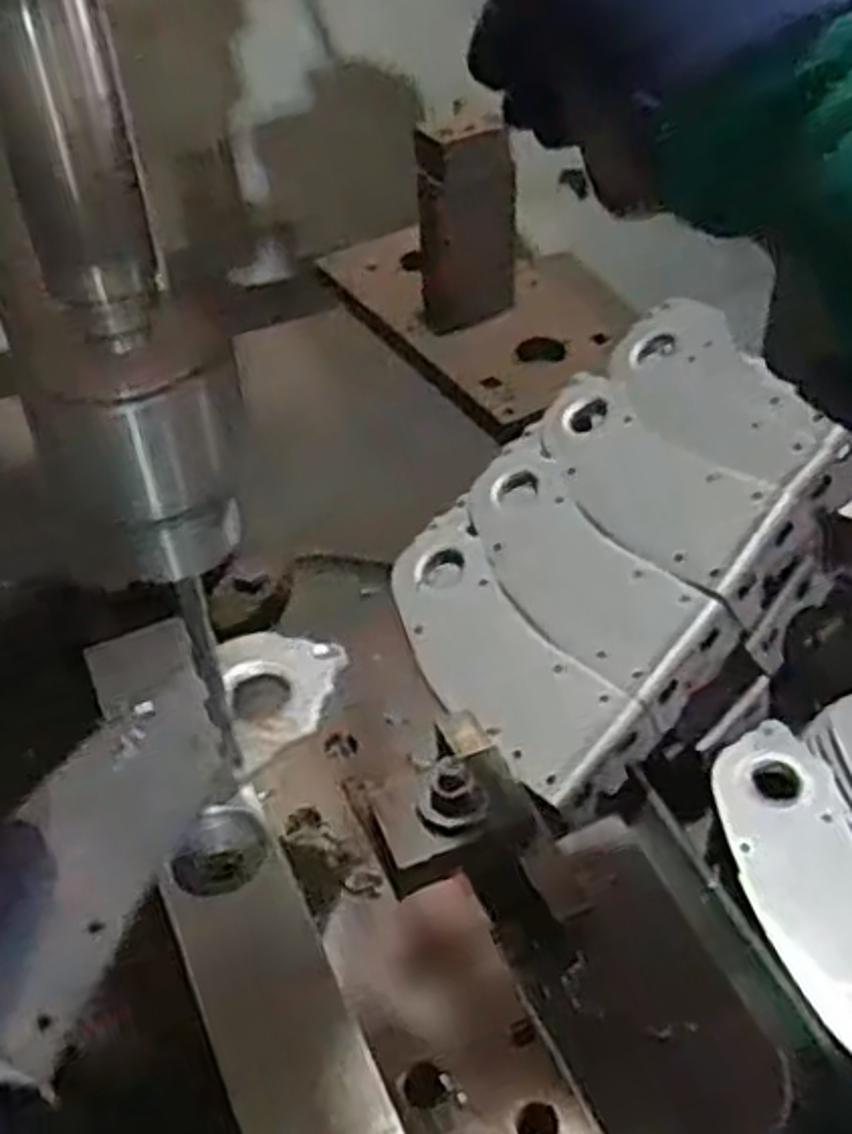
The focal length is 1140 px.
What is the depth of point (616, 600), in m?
0.576
